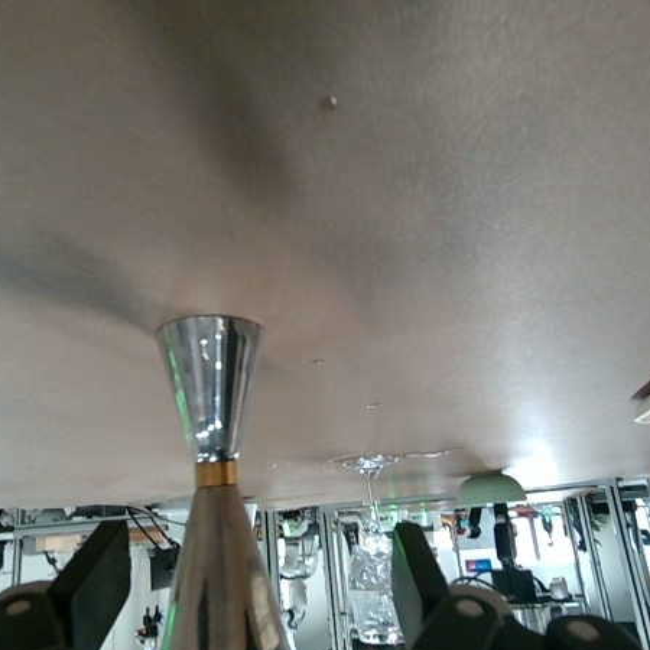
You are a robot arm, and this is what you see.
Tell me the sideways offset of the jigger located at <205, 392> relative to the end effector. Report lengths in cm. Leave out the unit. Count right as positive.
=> -2.2
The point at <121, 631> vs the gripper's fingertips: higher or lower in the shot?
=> lower
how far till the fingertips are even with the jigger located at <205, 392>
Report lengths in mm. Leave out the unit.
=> 40
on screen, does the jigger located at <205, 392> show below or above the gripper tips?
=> above
